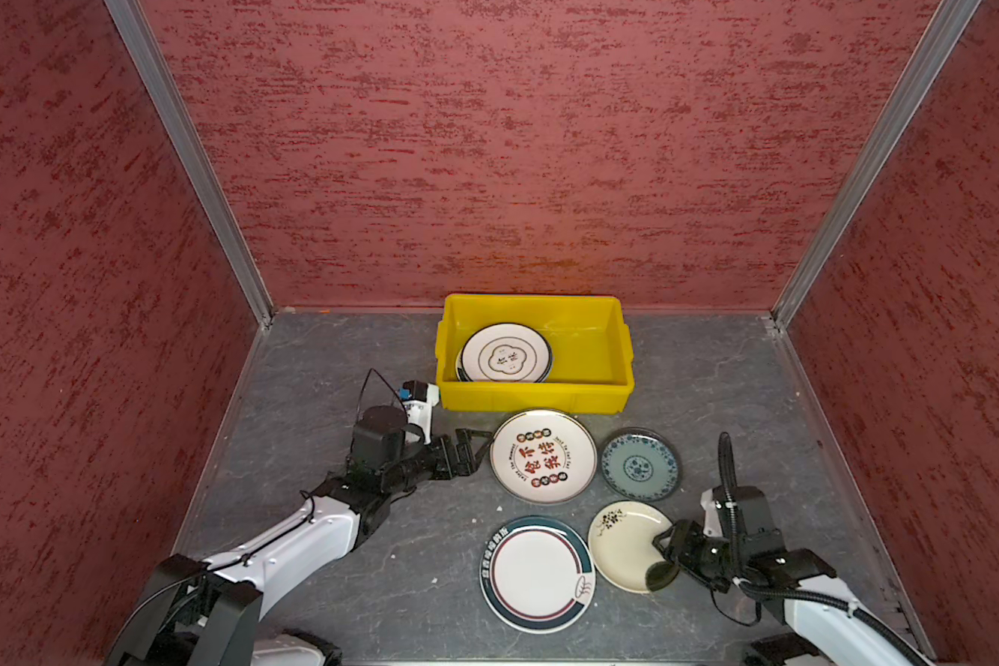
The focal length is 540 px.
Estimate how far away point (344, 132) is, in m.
0.955
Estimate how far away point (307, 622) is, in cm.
82.2
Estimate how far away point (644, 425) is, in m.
1.056
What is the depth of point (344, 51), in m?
0.849
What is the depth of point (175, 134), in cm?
93.8
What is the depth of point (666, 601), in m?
0.845
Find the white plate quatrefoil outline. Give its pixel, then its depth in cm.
(493, 353), 112.0 cm
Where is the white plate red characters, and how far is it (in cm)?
(540, 455), 100.4 cm
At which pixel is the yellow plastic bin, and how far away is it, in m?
(591, 370), 1.138 m
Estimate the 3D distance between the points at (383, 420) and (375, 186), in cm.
53.9
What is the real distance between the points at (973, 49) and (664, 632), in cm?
97.6
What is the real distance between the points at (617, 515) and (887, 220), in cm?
71.2
